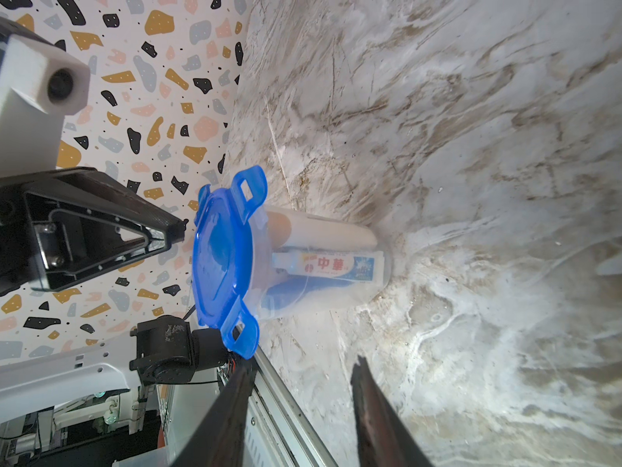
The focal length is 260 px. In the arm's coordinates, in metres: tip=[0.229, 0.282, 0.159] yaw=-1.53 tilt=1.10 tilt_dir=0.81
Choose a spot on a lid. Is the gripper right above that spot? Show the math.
Lid: pixel (223, 244)
Spot straight below the gripper: (471, 344)
Offset right in the image: about -0.069 m
Offset up in the image: about 0.057 m
Image right, in the arm's axes = (cos(yaw), sin(yaw)) = (cos(-1.53), sin(-1.53)) = (0.041, -0.999)
Image up, in the arm's axes = (-sin(yaw), cos(yaw)) = (0.999, 0.041)
Move = offset right * image right + offset up * image up = -0.069 * (0.041, -0.999) + 0.057 * (0.999, 0.041) = (0.054, 0.071) m
New position = tip + move = (0.229, 0.282) + (0.054, 0.071) = (0.283, 0.353) m
Length of the move = sqrt(0.054^2 + 0.071^2) = 0.089 m
Lined up (within 0.02 m)? 0.089 >= 0.02, so no
